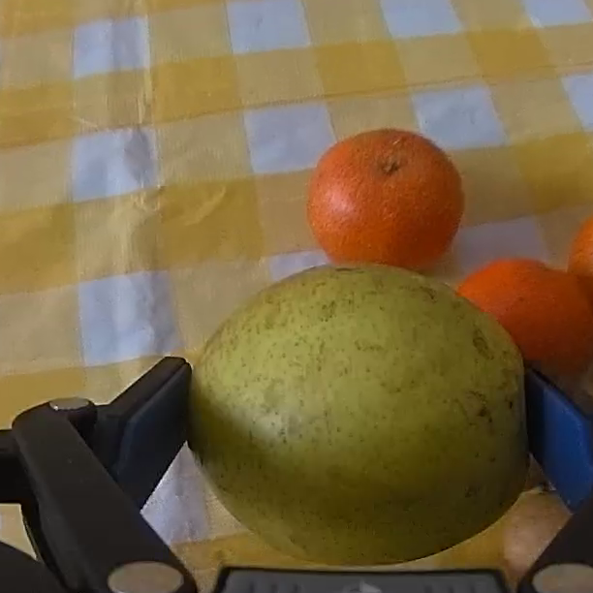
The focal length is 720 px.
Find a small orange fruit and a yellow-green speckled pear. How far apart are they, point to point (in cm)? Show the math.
Small orange fruit: at (386, 193), depth ≈ 20.8 cm
Yellow-green speckled pear: at (358, 398), depth ≈ 12.0 cm
Difference across the image ≈ 3.7 cm
Depth difference = 20.8 - 12.0 = 8.8 cm
Straight-line distance = √(difference across the image² + depth difference²) = √(3.7² + 8.8²) = 9.5 cm
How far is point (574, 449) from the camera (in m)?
0.111
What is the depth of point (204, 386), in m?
0.134
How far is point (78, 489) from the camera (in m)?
0.076
